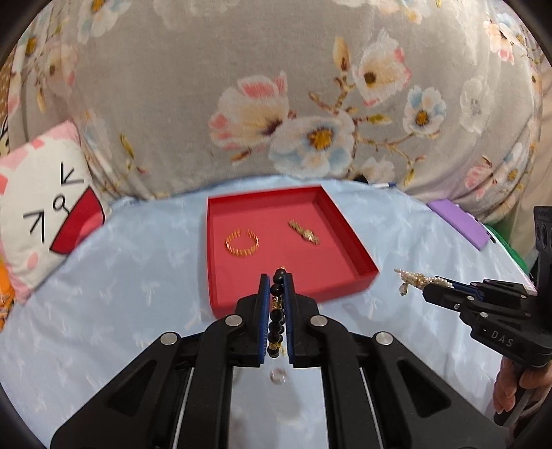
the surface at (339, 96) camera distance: 0.400 metres
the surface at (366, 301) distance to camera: 0.302 metres
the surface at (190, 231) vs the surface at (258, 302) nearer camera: the surface at (258, 302)
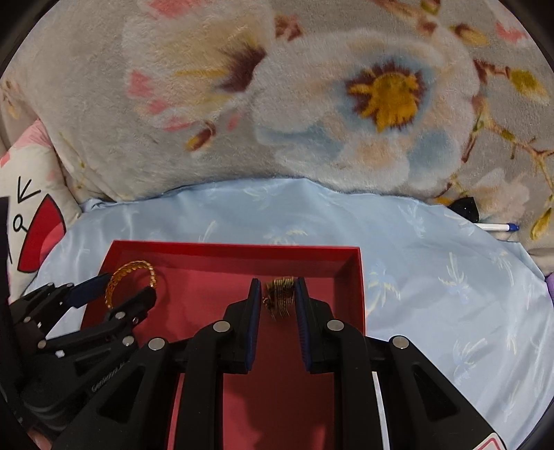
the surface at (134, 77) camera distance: 0.140 metres
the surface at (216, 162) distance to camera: 0.248 metres
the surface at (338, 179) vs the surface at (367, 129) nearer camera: the surface at (367, 129)
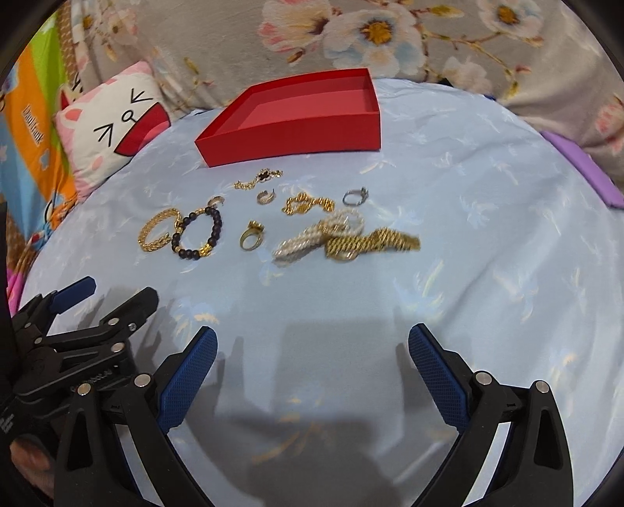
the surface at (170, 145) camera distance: 0.447 metres
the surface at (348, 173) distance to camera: 0.240 metres
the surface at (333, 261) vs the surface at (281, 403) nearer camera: the surface at (281, 403)
